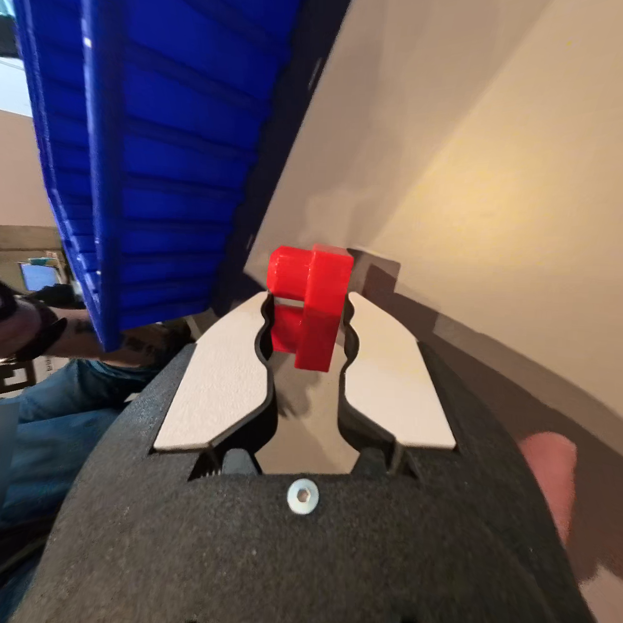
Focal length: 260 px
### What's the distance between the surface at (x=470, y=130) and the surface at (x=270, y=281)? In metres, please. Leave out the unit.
0.108

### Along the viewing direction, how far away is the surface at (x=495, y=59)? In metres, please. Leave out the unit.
0.100

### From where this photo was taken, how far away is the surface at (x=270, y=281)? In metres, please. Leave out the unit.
0.130

